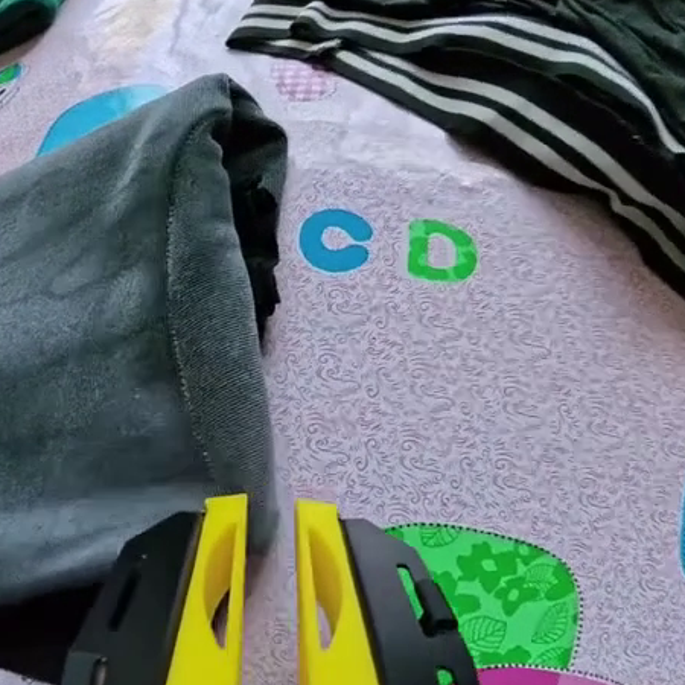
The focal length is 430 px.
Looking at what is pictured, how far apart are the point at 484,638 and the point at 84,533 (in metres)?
0.277

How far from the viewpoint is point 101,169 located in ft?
0.911

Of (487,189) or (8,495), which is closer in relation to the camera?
(8,495)

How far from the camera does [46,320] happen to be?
0.854ft

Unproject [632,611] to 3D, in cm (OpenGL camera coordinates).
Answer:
(21.3, -15.9, -22.2)

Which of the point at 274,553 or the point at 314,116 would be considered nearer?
the point at 274,553

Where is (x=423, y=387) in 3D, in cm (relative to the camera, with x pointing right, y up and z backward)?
(5.3, -2.7, -27.7)

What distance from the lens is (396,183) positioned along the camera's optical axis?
327 mm

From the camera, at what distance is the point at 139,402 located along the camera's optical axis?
0.243 meters

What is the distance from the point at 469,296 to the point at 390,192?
97mm

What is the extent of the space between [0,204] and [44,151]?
12.8 centimetres

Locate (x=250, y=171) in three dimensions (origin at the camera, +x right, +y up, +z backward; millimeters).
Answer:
(-62, 129, -311)

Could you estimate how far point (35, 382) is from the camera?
0.819 ft

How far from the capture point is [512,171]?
0.328m

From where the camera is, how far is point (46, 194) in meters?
0.286

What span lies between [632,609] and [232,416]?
0.976 feet

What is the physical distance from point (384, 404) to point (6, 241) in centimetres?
32.2

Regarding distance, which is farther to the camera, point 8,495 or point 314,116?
point 314,116

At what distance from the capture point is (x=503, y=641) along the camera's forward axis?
0.219 m

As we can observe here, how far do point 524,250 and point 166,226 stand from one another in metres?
0.239

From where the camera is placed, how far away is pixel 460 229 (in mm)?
312
